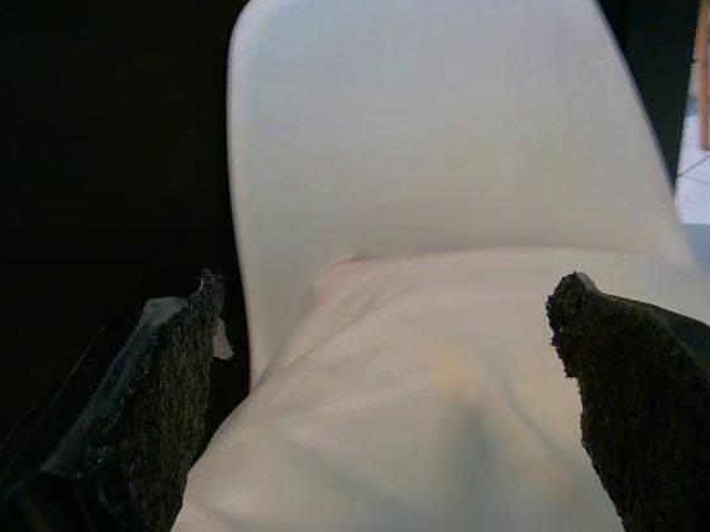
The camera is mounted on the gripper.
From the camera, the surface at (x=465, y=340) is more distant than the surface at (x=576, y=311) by 224 mm.
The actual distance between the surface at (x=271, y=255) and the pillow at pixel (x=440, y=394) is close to 230 mm.
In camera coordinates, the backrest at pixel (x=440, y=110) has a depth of 409 mm.
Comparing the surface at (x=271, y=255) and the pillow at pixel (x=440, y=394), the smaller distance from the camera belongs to the pillow at pixel (x=440, y=394).
